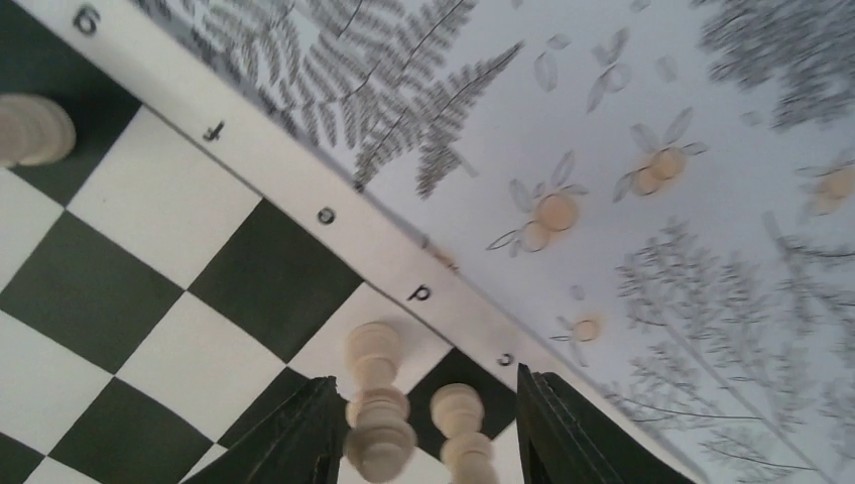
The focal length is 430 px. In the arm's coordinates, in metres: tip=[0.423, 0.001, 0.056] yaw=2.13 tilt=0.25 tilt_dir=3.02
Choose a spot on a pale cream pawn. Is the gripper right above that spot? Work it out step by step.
Pale cream pawn: pixel (381, 438)
Spot straight below the gripper: (418, 321)
Gap right in the picture ≈ -0.013 m
Gap up in the picture ≈ -0.006 m
Picture right, in the arm's axes = (cos(yaw), sin(yaw)) = (cos(2.13), sin(2.13)) = (-0.531, 0.848)
Picture up, in the arm's axes = (-sin(yaw), cos(yaw)) = (-0.848, -0.531)
Move = gap right × picture right + gap up × picture up = -0.013 × (-0.531, 0.848) + (-0.006) × (-0.848, -0.531) = (0.012, -0.008) m
Target = tip + move = (0.423, 0.001) + (0.012, -0.008) = (0.435, -0.007) m
Distance to move = √(0.012² + (-0.008)²) = 0.014 m
Lined up (within 0.02 m)? 0.014 < 0.02, so yes
